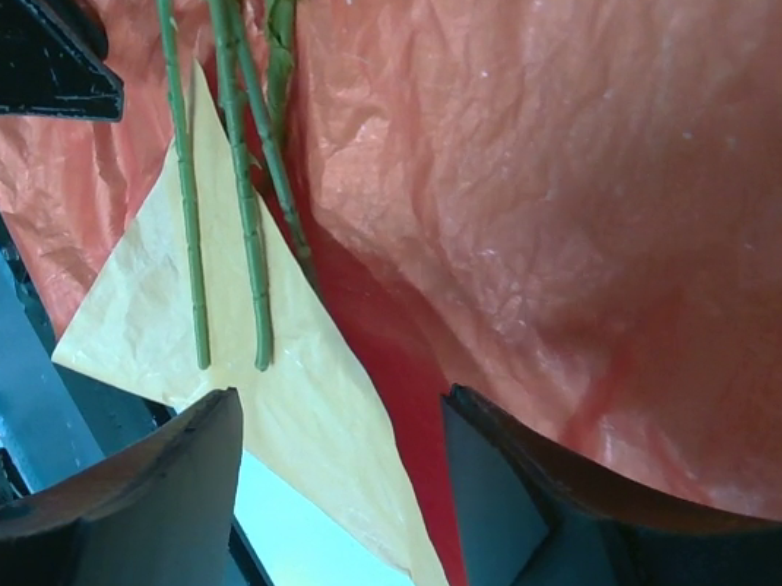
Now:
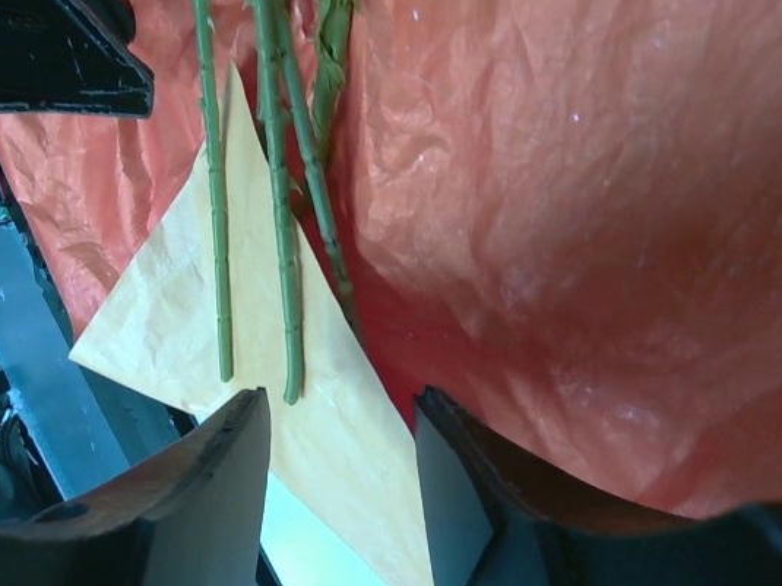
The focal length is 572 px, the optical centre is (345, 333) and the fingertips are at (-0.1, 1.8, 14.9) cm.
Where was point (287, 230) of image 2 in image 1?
[249, 201]
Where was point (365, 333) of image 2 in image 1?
[326, 294]
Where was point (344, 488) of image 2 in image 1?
[316, 451]
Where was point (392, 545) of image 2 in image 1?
[365, 503]
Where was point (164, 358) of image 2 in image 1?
[144, 352]
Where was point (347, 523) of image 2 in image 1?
[322, 489]
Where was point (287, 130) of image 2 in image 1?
[244, 110]
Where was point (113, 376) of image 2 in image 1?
[95, 374]
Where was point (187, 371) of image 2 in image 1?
[167, 363]
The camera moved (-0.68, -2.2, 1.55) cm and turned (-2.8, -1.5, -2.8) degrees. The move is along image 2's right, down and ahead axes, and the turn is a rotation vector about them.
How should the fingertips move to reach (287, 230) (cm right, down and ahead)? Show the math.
Same point in image 1: (249, 201)
Lens distortion: small
With the camera's turn undone = (249, 201) rotated by (2.8, 1.5, 2.8) degrees = (270, 168)
Parallax in y = 168 - 230 = -62 px
Pixels from centre = 168 - 333 = -165 px
Depth = (focal length * move down - pixels from centre * move ahead) / parallax = (572 * (-2.2) - (-165) * 1.55) / (-62) = (-1258.4 - (-255.75)) / (-62) = -1002.65 / (-62) = 16.2 cm
Right of the camera = (x - centre x) * depth / focal length = (287 - 345) * 16.2 / 572 = -1.6 cm
Down from the camera = (y - centre y) * depth / focal length = (230 - 333) * 16.2 / 572 = -2.9 cm
Offset = (right, down, depth) - fingertips = (-1.6, -2.9, 16.2) - (-0.1, 1.8, 14.9) = (-1.5, -4.7, 1.3) cm
Would the fingertips close on that exact spot? no
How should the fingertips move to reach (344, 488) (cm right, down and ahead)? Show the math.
Same point in image 1: (316, 451)
Lens distortion: small
With the camera's turn undone = (316, 451) rotated by (2.8, 1.5, 2.8) degrees = (326, 421)
Parallax in y = 421 - 488 = -67 px
Pixels from centre = 421 - 333 = 88 px
Depth = (focal length * move down - pixels from centre * move ahead) / parallax = (572 * (-2.2) - 88 * 1.55) / (-67) = (-1258.4 - 136.4) / (-67) = -1394.8 / (-67) = 20.8 cm
Right of the camera = (x - centre x) * depth / focal length = (344 - 345) * 20.8 / 572 = 0.0 cm
Down from the camera = (y - centre y) * depth / focal length = (488 - 333) * 20.8 / 572 = 5.6 cm
Offset = (right, down, depth) - fingertips = (0.0, 5.6, 20.8) - (-0.1, 1.8, 14.9) = (0.1, 3.8, 5.9) cm
Would the fingertips close on that exact spot? no
